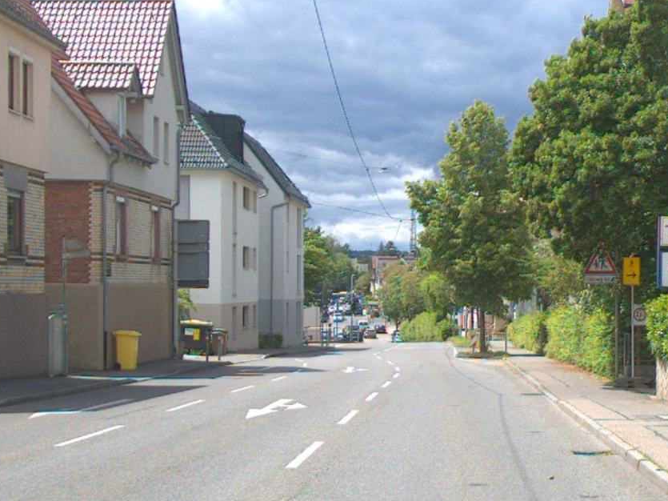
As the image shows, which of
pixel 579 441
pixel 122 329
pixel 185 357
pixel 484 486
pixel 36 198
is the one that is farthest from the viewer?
pixel 185 357

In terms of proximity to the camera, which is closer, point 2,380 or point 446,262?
point 2,380

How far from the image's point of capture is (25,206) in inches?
1220

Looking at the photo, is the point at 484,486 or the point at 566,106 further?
the point at 566,106

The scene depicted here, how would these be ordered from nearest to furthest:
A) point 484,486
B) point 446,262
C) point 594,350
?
point 484,486 < point 594,350 < point 446,262

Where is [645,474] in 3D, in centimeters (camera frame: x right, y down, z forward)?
(330, 226, 1341)

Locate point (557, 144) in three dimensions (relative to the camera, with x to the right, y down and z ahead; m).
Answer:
(4.92, -2.25, 28.32)

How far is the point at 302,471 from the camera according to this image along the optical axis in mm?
13262

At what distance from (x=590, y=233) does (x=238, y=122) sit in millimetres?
35440

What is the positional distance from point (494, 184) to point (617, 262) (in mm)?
29439

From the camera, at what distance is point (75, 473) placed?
43.2ft

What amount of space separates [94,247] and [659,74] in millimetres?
17154

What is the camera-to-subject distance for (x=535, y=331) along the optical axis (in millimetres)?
64557

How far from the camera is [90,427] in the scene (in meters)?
19.0

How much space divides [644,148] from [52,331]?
592 inches

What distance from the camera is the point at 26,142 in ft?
101

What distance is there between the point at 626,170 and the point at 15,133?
13.5 meters

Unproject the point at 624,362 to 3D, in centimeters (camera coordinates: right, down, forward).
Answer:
(707, 260, 3096)

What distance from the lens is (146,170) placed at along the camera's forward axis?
41595 mm

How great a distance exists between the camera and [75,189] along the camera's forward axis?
37.5 m

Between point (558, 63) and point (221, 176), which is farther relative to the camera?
point (221, 176)

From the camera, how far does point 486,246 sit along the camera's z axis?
57.5 m

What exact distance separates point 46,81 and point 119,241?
27.8 ft
